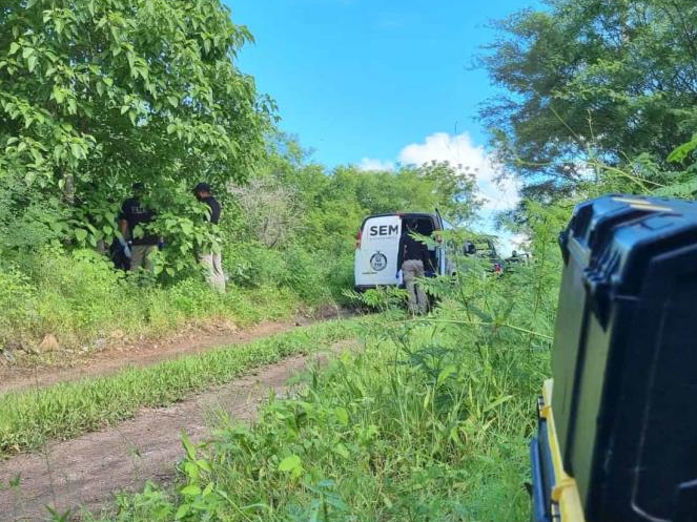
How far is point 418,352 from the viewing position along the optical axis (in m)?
3.34

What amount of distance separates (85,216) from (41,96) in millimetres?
1787

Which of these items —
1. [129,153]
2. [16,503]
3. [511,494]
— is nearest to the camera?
[511,494]

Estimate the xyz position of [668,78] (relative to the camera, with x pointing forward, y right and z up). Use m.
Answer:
(12.57, 7.58, 4.33)

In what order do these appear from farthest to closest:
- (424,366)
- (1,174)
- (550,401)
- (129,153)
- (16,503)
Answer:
(129,153)
(1,174)
(424,366)
(16,503)
(550,401)

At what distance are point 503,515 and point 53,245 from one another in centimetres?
683

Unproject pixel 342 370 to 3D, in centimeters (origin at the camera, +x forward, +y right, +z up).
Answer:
(368, -4, -74)

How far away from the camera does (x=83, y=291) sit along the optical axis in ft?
22.5

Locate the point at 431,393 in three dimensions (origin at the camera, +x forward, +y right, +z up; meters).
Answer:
(3.01, 0.47, -0.74)

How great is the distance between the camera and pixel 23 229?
666 centimetres

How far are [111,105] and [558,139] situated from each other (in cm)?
1235

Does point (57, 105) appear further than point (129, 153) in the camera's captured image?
No

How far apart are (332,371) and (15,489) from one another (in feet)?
6.09

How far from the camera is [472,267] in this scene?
3442mm

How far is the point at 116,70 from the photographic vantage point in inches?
294

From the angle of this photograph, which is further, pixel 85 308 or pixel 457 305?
pixel 85 308

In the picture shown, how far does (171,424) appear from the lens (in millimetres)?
3830

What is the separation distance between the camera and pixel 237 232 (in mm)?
15226

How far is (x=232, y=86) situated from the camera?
28.0 ft

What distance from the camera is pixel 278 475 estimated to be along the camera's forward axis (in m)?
2.45

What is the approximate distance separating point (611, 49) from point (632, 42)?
1.64 meters

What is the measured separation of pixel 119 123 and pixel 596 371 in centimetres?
850
